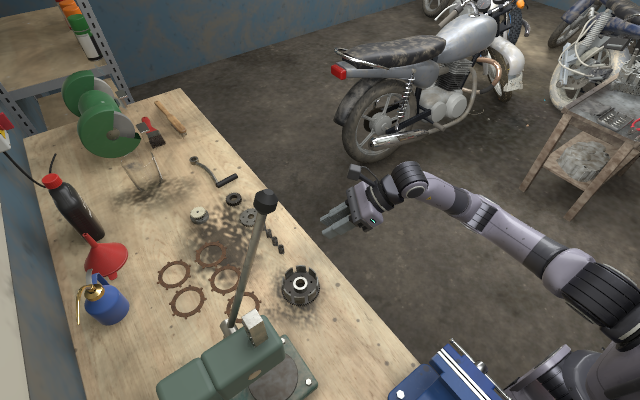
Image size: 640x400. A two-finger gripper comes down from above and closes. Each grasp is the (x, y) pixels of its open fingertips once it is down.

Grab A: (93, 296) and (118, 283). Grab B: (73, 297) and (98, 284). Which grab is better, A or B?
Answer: B

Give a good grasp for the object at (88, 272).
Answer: [[83, 276], [107, 278]]

